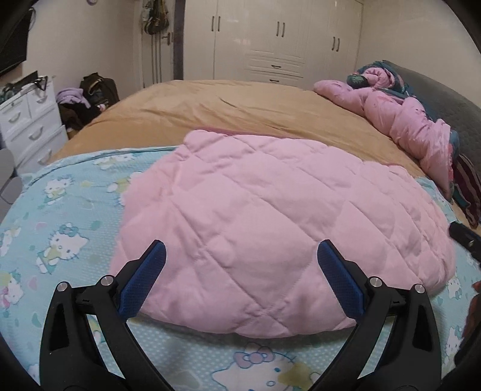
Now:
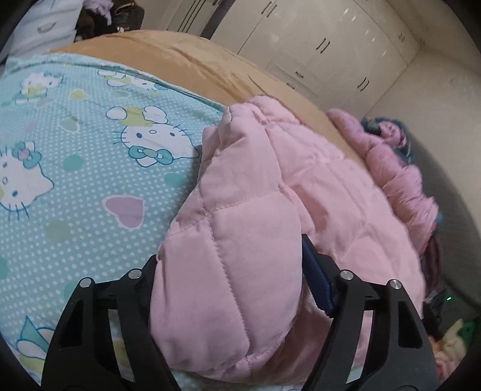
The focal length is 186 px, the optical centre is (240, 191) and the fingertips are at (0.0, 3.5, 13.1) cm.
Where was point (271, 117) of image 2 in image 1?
[193, 148]
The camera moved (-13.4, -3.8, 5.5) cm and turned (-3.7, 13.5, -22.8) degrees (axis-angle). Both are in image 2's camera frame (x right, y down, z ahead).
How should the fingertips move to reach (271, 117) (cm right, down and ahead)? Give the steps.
Match in image 1: (193, 148)
Lens distortion: small
With the camera's turn undone = (193, 148) rotated by (3.7, -13.5, 22.8) degrees = (168, 106)
Disparity in x = 168 - 271 = -103 px
Pixels from centre = 168 - 240 = -72 px
Depth = (focal length * move right - pixels from centre * move ahead) / disparity = (186 * (-13.4) - (-72) * 5.5) / (-103) = (-2492.4 - (-396)) / (-103) = -2096.4 / (-103) = 20.4 cm
Right of the camera: about 3.7 cm
Down from the camera: about -8.7 cm
From the fingertips = (right, down, depth) - fingertips = (3.7, -8.7, 20.4) - (0.0, 3.5, 13.1) = (3.7, -12.2, 7.3) cm
Between the fingers? no
